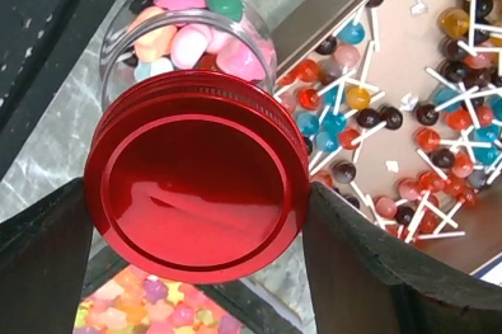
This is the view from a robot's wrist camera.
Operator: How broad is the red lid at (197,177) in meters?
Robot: 0.061
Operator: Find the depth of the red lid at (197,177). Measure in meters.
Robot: 0.137
